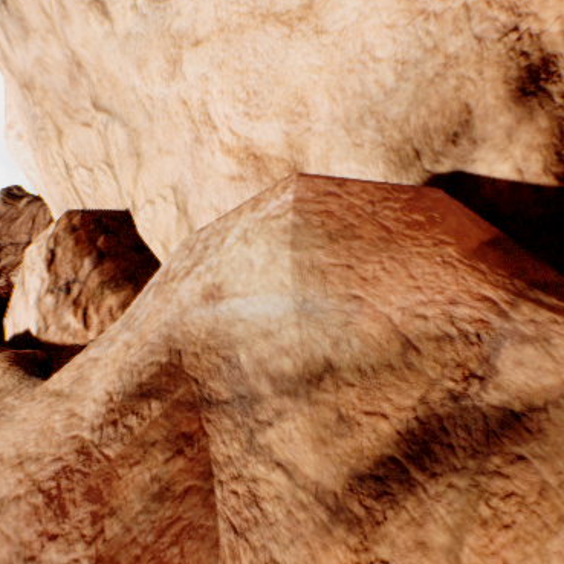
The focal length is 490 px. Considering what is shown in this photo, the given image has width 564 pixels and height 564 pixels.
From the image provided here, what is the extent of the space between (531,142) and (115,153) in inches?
263

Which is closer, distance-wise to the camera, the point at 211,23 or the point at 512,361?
the point at 512,361

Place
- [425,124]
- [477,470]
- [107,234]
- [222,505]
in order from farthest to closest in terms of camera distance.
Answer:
1. [107,234]
2. [425,124]
3. [222,505]
4. [477,470]

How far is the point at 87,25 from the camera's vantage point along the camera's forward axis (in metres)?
8.95

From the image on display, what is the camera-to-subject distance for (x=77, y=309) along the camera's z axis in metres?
7.98

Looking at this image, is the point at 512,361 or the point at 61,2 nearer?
the point at 512,361

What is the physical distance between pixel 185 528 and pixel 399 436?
6.41ft

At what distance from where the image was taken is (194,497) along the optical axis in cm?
393

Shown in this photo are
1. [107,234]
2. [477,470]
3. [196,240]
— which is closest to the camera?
[477,470]

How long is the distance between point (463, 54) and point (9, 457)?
5.49m

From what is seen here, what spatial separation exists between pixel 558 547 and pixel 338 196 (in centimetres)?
291

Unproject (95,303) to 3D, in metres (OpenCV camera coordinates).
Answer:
(-3.10, 0.38, 7.94)

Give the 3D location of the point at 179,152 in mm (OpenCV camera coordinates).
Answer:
(-1472, -1779, 7188)

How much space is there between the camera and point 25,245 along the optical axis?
3089cm

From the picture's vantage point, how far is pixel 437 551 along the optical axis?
10.7 ft

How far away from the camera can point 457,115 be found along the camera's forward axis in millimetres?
4803

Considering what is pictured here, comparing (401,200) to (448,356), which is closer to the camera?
(448,356)

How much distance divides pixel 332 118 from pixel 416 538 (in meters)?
4.21

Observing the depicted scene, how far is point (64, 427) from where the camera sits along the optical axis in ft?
13.7

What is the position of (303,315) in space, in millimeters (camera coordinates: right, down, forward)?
(154, 277, 3743)

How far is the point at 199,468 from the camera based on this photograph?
4004 millimetres

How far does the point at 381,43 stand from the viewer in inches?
212

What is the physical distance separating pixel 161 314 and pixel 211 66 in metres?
4.10
